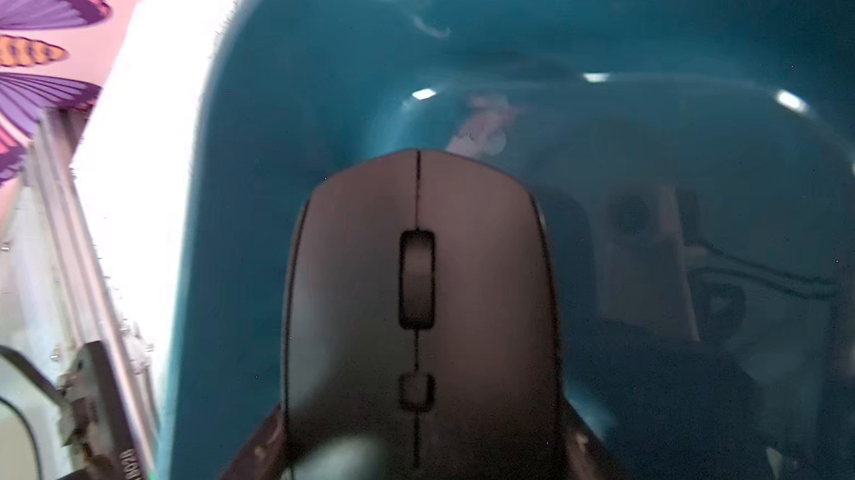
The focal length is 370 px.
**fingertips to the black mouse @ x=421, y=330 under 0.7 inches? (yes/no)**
no

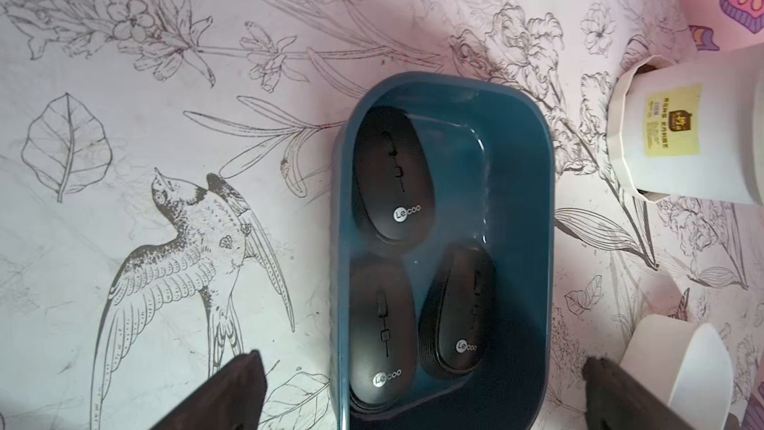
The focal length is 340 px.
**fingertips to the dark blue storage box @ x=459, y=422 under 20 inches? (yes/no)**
yes

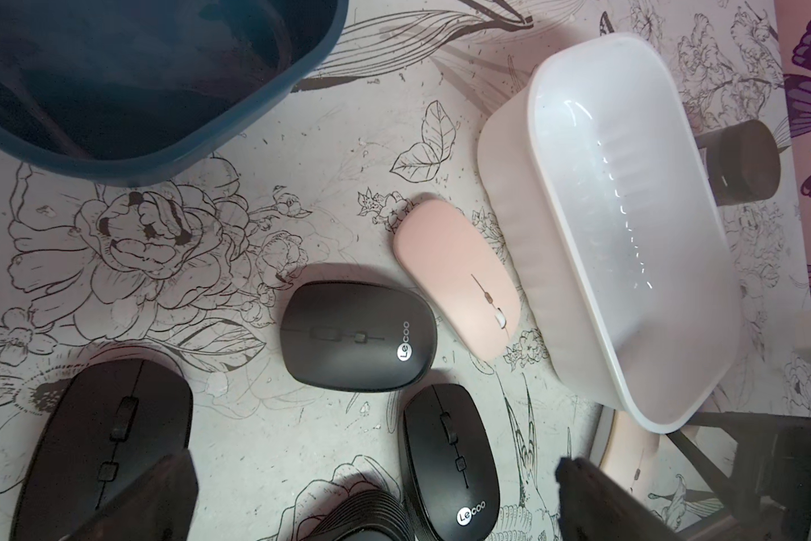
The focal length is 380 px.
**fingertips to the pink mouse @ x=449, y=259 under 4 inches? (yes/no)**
no

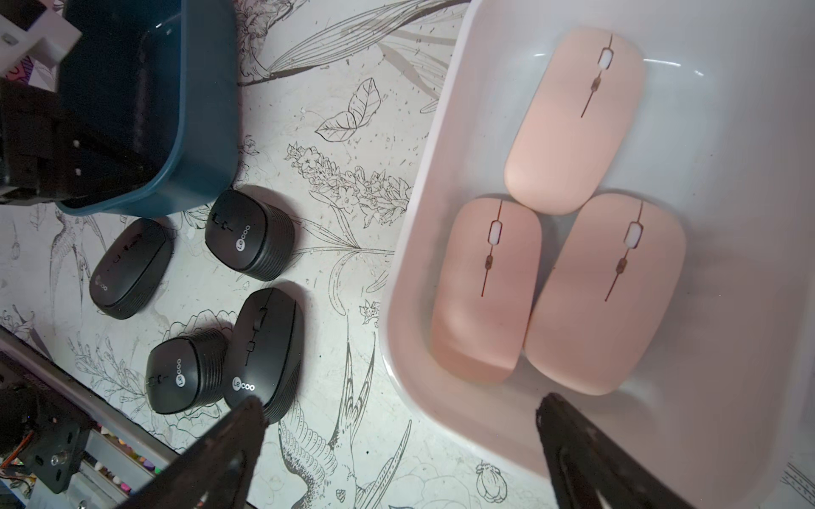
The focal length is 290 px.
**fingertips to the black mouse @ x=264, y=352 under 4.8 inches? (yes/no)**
no

